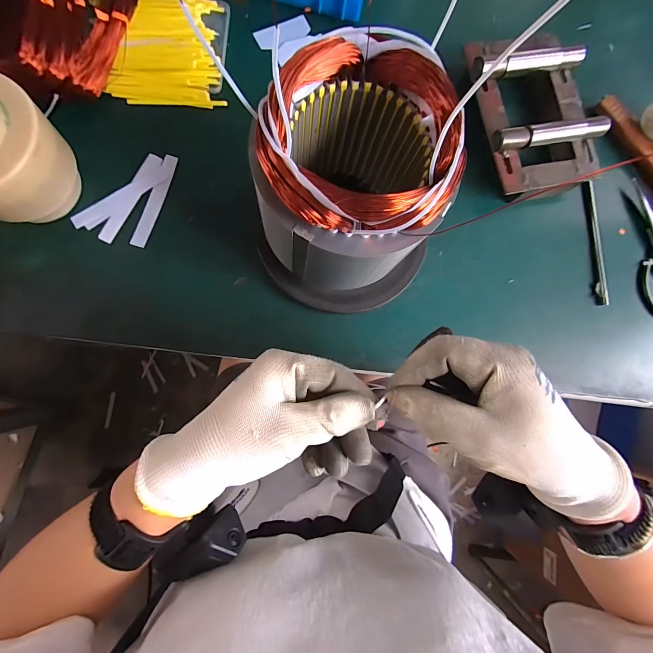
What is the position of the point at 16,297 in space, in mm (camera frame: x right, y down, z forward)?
(-327, -31, 342)

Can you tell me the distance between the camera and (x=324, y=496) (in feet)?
1.208

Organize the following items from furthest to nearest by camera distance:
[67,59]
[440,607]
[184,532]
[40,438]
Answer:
[40,438], [67,59], [184,532], [440,607]

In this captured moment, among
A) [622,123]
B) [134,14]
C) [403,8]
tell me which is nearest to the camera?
[134,14]

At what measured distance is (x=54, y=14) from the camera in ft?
1.083

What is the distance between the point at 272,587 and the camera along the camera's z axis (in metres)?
0.213

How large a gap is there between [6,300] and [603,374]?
678mm

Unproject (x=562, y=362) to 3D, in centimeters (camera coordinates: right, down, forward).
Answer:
(28.7, 4.4, 39.4)

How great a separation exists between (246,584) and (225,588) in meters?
0.015

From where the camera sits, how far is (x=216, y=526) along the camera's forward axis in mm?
232

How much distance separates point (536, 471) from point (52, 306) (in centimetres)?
45.4

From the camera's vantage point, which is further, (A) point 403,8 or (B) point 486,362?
(A) point 403,8

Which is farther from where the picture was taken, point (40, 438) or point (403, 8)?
point (40, 438)

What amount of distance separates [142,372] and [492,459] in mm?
1145

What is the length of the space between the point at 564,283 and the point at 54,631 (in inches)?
22.41

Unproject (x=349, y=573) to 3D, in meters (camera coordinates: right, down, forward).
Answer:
(0.017, 0.177, 0.233)

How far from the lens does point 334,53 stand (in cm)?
22.0

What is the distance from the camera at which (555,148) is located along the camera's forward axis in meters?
0.406

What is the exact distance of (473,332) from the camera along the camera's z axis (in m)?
0.391

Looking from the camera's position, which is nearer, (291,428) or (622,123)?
(291,428)

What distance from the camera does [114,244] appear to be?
351 mm

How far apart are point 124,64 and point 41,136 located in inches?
5.81

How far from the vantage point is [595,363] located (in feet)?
1.295
